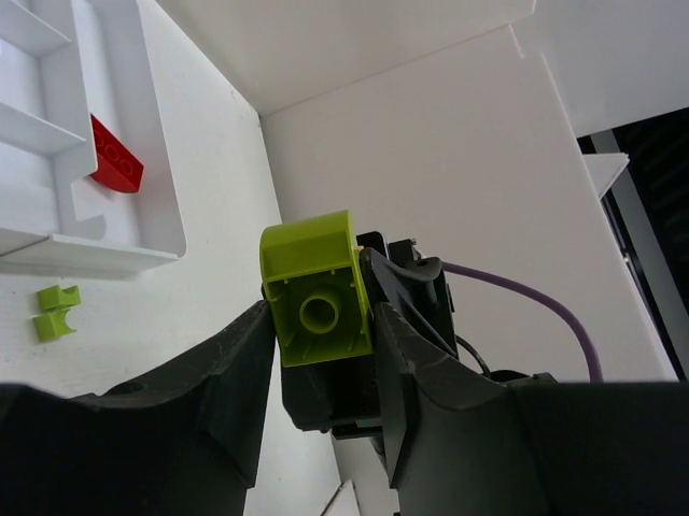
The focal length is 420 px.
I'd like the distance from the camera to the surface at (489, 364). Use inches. ~28.0 inches
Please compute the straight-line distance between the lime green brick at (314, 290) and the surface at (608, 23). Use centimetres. ~107.2 centimetres
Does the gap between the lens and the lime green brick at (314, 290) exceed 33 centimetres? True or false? False
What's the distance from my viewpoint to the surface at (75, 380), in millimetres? ~273 millimetres
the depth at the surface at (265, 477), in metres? ~0.470 metres
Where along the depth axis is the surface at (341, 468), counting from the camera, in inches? ~29.0 inches
